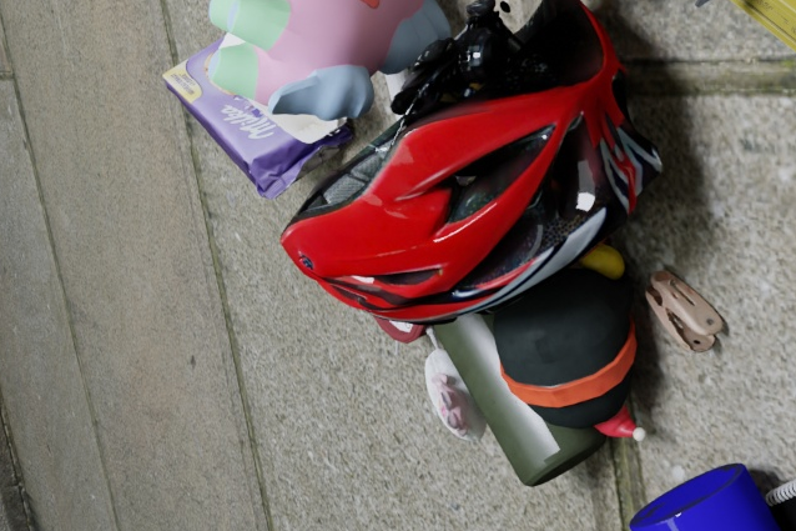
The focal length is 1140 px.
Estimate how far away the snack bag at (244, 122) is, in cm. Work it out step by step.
Opposite edges: (203, 47), (309, 168)
Actual span: about 14.8 cm
Span in pixels = sqrt((309 - 203)^2 + (168 - 47)^2) = 161 px
Distance from the camera = focal length * actual span / span in pixels = 1140 * 14.8 / 161 = 104.8 cm
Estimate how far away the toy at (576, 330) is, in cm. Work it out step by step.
Opposite edges: (607, 244), (607, 437)
Actual span: about 12.9 cm
Span in pixels = 437 - 244 = 193 px
Distance from the camera = focal length * actual span / span in pixels = 1140 * 12.9 / 193 = 76.2 cm
